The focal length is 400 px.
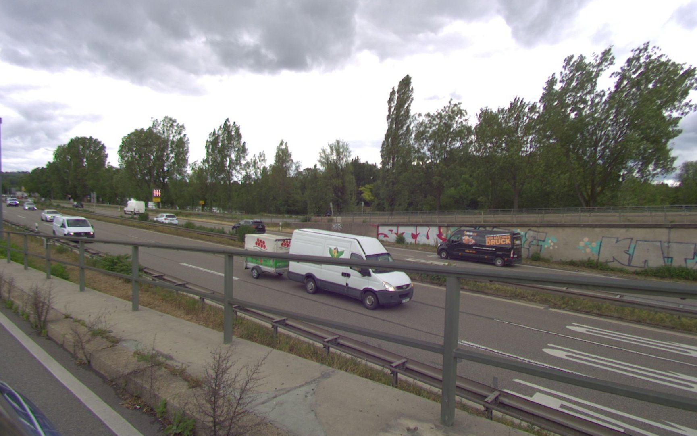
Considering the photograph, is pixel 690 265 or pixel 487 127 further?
pixel 487 127

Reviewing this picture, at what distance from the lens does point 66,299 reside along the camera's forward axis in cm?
690

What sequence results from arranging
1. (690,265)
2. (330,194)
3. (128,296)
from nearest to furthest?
(128,296) < (690,265) < (330,194)

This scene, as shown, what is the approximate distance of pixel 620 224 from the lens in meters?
27.9

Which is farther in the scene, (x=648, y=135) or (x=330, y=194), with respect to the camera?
(x=330, y=194)

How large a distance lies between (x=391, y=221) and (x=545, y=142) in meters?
19.5

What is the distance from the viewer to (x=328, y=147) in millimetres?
65631

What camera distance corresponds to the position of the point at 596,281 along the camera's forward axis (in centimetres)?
2423

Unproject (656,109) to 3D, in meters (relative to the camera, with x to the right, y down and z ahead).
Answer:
(26.85, -9.19, 35.04)

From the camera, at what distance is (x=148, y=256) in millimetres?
26466

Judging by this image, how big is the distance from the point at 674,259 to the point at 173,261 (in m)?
32.1

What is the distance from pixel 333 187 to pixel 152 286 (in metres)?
50.0

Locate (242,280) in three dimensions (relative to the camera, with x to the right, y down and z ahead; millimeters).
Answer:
(-5264, 3021, 19896)

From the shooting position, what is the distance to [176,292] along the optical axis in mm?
16809

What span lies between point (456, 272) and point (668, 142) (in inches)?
1116

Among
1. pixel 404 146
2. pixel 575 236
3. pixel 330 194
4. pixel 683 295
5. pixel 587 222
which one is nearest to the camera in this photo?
pixel 683 295

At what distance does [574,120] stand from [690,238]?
16140 millimetres

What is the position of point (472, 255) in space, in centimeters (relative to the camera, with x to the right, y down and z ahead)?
(906, 269, 2955)

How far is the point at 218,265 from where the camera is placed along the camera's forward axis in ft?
79.9

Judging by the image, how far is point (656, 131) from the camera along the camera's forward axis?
3539 centimetres

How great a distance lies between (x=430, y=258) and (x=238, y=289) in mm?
17823

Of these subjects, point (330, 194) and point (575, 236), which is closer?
point (575, 236)

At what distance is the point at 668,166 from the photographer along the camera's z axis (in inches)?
1461
